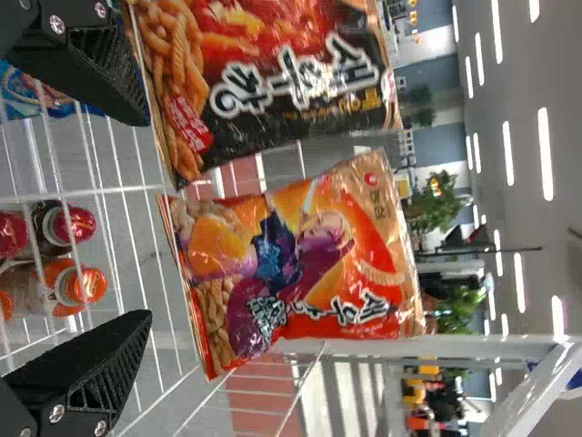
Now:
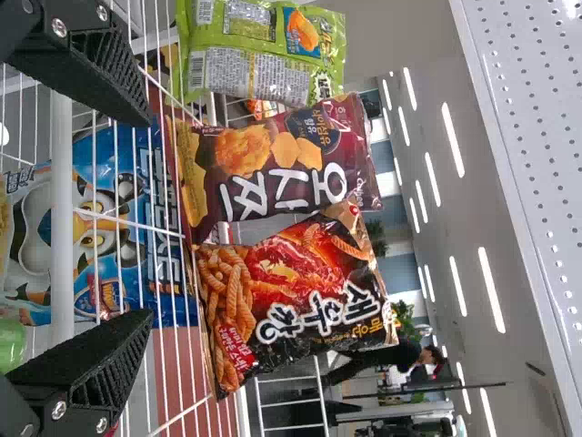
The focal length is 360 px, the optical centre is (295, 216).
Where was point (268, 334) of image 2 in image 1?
[226, 105]
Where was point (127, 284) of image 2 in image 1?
hidden
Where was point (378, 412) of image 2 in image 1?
hidden
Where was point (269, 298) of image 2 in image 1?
[223, 54]
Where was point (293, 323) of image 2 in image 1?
[258, 91]
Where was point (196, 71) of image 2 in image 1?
out of view
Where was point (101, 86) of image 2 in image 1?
on the gripper
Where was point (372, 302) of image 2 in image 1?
[367, 67]
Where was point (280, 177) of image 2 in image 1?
out of view
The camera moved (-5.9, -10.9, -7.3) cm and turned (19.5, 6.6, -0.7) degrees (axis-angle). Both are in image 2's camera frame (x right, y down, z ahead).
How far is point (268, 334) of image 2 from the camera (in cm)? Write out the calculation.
Same point in image 1: (226, 105)
Lens distortion: small
With the camera's turn undone = (226, 105) rotated by (-19.5, -6.6, 0.7) degrees = (186, 229)
Parallax in y = 229 - 334 = -105 px
Pixels from centre = 229 - 216 = 13 px
Depth = (focal length * move down - pixels from centre * move ahead) / parallax = (360 * (-10.9) - 13 * (-7.3)) / (-105) = (-3924 - (-94.9)) / (-105) = -3829.1 / (-105) = 36.5 cm
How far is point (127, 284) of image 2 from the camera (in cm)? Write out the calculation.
Same point in image 1: hidden, so can't triangulate
Depth by eye: about 40.5 cm
